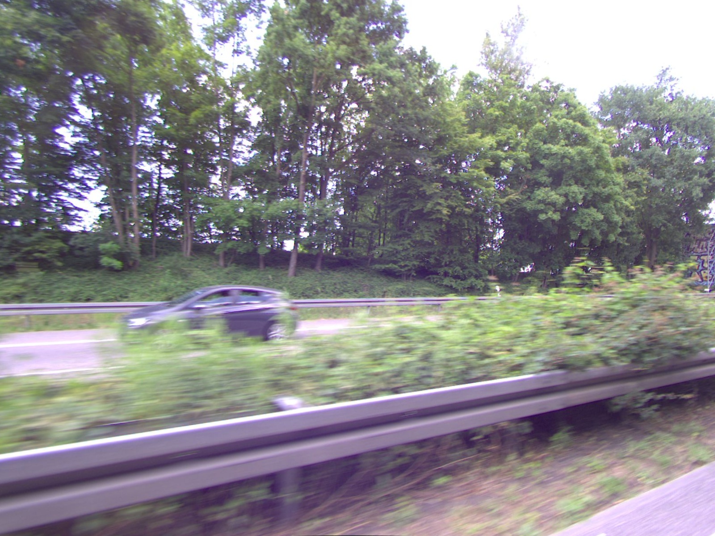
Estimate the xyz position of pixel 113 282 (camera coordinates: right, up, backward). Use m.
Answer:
(-9.57, -0.54, -17.14)

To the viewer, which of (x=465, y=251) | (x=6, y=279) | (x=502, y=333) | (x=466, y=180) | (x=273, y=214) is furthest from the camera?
(x=465, y=251)

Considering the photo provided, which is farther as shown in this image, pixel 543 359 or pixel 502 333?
pixel 502 333

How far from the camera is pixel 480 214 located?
76.8 ft

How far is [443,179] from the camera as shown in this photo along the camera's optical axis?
25.0 metres

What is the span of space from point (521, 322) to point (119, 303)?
45.5 ft

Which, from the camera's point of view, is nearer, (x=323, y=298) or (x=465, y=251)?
(x=323, y=298)

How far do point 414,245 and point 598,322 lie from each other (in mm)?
20512

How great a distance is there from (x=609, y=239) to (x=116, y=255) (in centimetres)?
3297

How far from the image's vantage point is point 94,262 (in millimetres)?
18481

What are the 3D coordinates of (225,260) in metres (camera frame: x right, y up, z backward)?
(-6.25, 0.35, -20.89)

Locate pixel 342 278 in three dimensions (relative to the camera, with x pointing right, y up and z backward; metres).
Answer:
(-0.80, -0.55, -22.70)

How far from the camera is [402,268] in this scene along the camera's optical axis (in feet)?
82.3

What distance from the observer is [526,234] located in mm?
31258

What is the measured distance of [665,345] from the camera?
12.8ft

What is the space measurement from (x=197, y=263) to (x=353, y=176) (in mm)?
8746

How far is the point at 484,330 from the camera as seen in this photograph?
464 cm

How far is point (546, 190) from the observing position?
25.0 metres

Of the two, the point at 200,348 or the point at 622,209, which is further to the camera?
the point at 622,209

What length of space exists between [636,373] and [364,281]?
19.5m

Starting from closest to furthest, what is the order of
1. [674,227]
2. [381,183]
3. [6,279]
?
[6,279], [381,183], [674,227]

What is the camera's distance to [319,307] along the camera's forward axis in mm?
11743

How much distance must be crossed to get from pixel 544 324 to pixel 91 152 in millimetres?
23590
